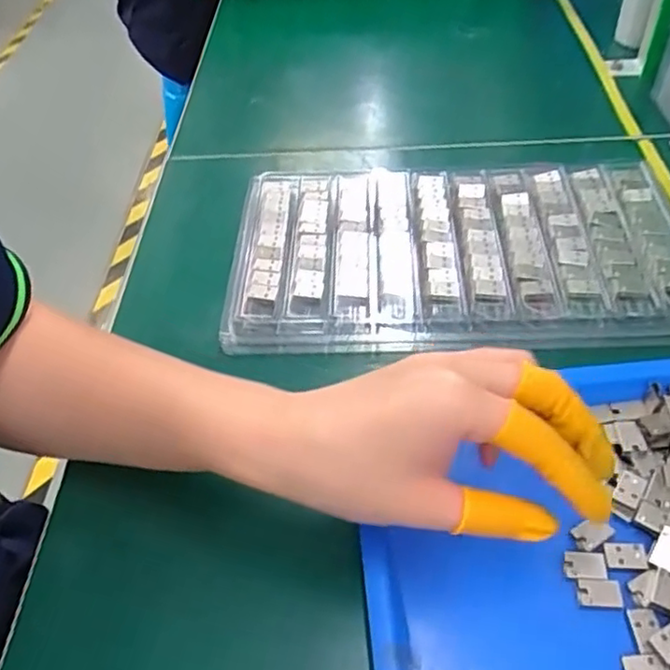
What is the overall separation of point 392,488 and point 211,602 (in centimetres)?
16.0

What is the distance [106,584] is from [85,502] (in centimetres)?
4.3

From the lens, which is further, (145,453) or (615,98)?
(615,98)

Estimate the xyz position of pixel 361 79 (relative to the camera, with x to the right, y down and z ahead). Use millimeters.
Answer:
(31, -303, 770)

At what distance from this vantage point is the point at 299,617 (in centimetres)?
35.5

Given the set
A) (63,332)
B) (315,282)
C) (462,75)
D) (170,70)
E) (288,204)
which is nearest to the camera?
(63,332)

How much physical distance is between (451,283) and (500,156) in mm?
191

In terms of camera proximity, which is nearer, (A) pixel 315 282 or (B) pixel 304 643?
(B) pixel 304 643

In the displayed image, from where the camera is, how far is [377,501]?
24.7 cm

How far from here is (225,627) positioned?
34.5cm

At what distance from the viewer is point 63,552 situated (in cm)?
32.6

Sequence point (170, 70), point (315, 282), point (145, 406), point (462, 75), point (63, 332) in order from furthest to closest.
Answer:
point (170, 70)
point (462, 75)
point (315, 282)
point (63, 332)
point (145, 406)

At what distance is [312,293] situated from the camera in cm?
40.6

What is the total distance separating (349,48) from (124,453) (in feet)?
1.888

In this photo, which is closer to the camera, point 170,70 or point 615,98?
point 615,98

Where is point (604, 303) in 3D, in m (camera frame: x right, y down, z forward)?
(0.161, -0.019, 0.383)

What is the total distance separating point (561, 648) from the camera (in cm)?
26.9

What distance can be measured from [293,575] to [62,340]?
0.584 feet

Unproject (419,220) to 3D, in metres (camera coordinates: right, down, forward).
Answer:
(0.058, -0.078, 0.443)

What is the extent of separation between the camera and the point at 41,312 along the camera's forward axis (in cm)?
33.3

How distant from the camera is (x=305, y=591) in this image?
1.176 ft

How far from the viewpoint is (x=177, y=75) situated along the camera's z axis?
1.202 meters

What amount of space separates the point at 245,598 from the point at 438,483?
163 millimetres
